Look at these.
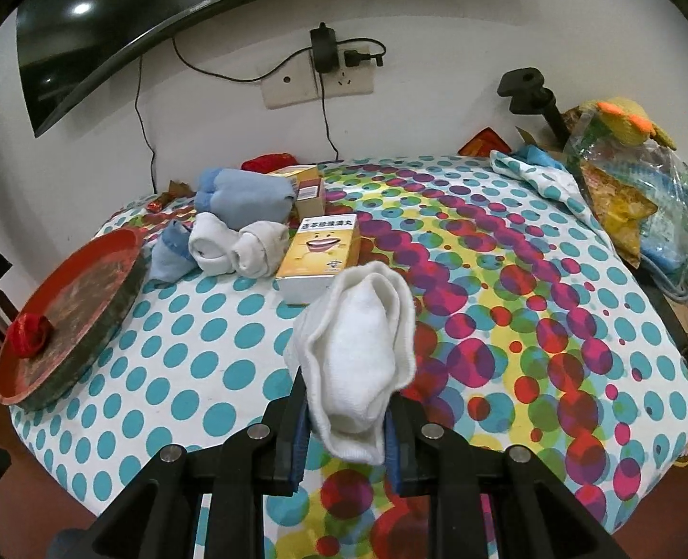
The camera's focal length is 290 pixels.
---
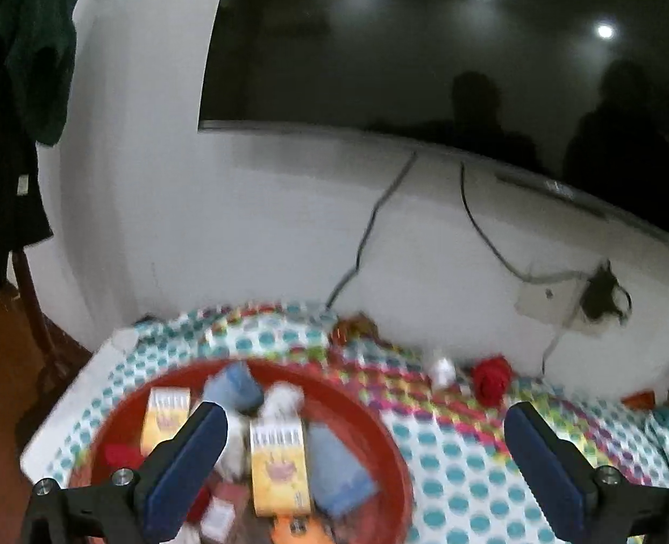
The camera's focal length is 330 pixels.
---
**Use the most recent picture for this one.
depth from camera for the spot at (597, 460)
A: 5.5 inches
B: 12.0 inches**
B

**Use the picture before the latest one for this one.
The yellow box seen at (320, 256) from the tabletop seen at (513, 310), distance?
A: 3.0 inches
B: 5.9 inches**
B

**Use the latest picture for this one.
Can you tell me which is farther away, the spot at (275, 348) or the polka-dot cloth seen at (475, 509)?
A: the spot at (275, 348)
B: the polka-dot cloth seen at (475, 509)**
A

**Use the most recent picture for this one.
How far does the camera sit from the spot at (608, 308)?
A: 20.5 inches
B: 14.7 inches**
B

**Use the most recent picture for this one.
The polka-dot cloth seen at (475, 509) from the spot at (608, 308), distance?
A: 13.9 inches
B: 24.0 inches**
A

